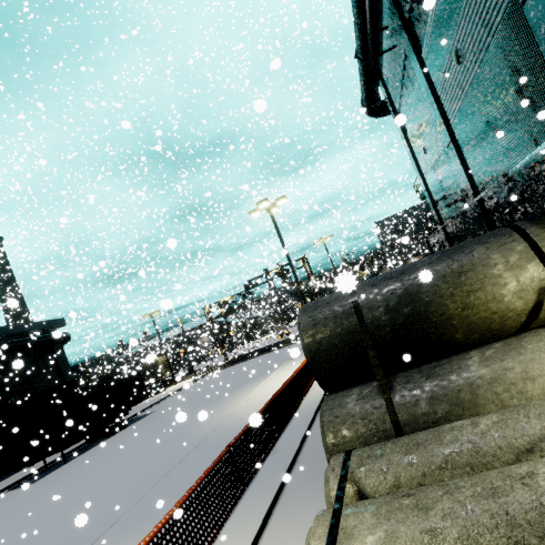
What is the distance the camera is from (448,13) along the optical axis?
10497 millimetres

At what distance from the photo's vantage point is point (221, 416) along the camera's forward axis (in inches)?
719

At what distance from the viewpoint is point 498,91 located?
9279 mm

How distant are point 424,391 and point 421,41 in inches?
554

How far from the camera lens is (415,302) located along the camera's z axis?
20.4 ft

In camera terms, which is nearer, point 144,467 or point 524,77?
point 524,77

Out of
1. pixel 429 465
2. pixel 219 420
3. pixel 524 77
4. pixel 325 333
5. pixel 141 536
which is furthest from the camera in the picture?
pixel 219 420

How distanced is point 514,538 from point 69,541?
1233 centimetres

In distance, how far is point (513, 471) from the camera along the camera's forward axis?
267cm

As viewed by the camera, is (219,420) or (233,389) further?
(233,389)

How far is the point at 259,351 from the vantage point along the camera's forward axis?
1820 inches

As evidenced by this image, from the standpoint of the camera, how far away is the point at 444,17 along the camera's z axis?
427 inches

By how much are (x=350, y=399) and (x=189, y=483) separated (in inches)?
264

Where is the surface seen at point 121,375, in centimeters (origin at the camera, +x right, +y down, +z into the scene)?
(-2073, 1454, 4973)

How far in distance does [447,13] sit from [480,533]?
13.0 metres

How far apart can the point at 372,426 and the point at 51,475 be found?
2277 cm

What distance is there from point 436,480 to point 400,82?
2006cm

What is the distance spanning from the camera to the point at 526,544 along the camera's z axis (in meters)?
2.21

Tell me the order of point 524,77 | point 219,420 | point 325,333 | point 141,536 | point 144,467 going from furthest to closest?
point 219,420, point 144,467, point 141,536, point 524,77, point 325,333

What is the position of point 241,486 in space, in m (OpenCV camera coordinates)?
(-0.74, 5.28, 8.45)

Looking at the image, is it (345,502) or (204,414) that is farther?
(204,414)

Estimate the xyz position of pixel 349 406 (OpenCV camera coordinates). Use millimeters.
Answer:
(1333, 2340, 5926)

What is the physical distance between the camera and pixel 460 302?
5.94 m
